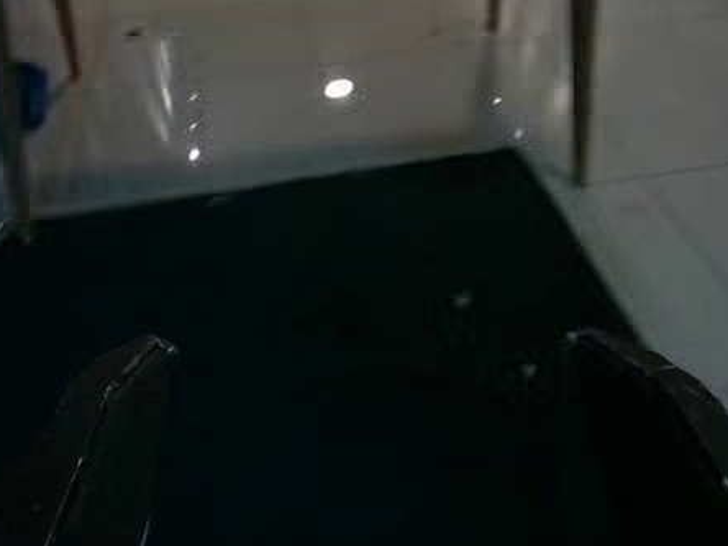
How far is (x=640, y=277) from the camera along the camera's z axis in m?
1.144

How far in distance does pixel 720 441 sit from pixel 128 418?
71 mm

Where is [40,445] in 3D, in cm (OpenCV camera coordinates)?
(-3.8, 2.0, 7.7)

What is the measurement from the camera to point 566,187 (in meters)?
1.308

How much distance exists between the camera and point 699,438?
0.078 m

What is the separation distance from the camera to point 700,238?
1.208m

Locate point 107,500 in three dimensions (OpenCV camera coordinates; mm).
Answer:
(-29, 26, 76)

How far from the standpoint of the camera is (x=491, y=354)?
1.030m

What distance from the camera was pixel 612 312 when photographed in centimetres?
108.7

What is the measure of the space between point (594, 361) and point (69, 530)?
73mm

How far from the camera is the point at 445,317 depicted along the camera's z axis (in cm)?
108.2

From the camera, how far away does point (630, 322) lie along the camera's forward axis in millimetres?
1077

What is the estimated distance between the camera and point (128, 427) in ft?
0.278

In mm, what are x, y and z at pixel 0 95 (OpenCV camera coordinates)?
(-578, -282, 1038)
